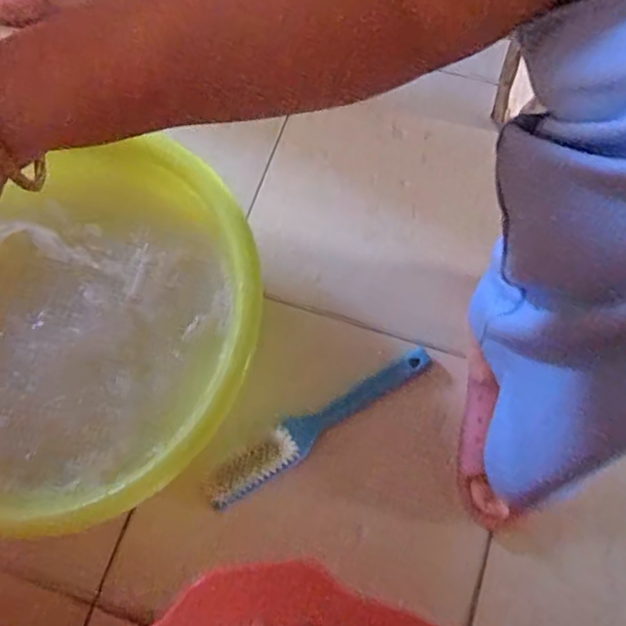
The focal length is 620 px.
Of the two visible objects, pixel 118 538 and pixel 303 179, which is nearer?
pixel 118 538

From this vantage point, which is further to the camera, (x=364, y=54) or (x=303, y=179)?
(x=303, y=179)

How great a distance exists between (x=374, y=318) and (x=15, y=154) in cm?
37.4

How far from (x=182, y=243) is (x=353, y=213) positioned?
0.176 metres

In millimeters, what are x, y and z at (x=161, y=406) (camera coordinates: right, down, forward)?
(-126, 78, 515)

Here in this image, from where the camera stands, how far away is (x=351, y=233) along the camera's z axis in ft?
2.011

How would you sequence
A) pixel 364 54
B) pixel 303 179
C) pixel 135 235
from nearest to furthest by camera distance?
1. pixel 364 54
2. pixel 135 235
3. pixel 303 179

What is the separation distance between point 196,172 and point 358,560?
1.181ft

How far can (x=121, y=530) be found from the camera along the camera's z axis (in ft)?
1.730

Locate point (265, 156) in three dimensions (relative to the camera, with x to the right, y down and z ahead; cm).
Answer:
(-4.9, -16.1, 63.6)

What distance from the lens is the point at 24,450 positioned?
1.640 feet

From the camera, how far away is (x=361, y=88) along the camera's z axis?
26.8 centimetres

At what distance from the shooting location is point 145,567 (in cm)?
52.1

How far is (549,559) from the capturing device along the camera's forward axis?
0.515 metres

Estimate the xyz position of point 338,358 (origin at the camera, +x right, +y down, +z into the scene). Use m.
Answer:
(0.023, 0.041, 0.564)

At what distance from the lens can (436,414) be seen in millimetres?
547

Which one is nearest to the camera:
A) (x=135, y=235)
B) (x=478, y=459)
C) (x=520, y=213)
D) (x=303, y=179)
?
(x=520, y=213)

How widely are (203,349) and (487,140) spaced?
0.352 m

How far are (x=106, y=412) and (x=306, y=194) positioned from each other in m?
0.286

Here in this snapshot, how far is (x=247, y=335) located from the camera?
0.475 m

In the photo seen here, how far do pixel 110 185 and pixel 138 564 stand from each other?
32.6 cm

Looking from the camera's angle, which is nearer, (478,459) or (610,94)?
(610,94)

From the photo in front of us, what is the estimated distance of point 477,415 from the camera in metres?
0.507
